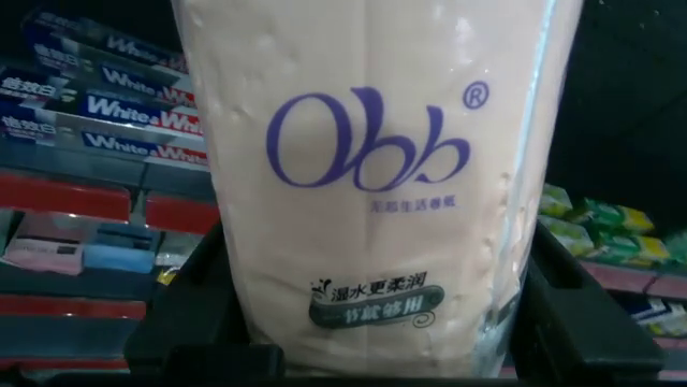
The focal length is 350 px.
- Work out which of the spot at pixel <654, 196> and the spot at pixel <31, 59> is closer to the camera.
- The spot at pixel <31, 59> is closer to the camera.
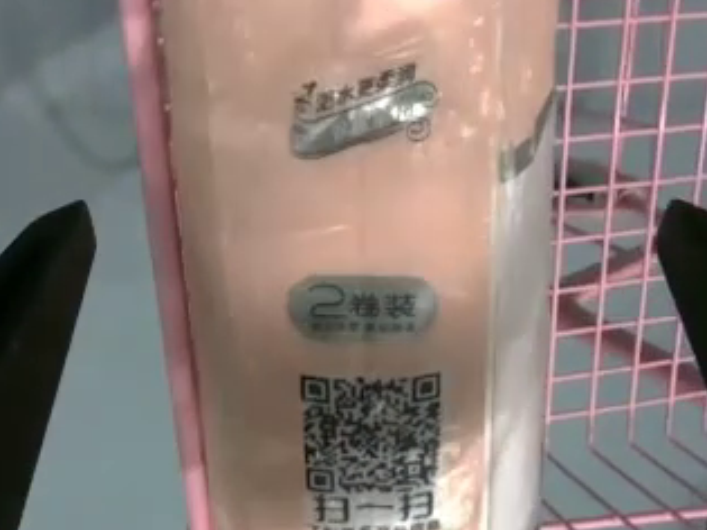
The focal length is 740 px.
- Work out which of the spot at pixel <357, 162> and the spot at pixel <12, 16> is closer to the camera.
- The spot at pixel <357, 162> is closer to the camera.
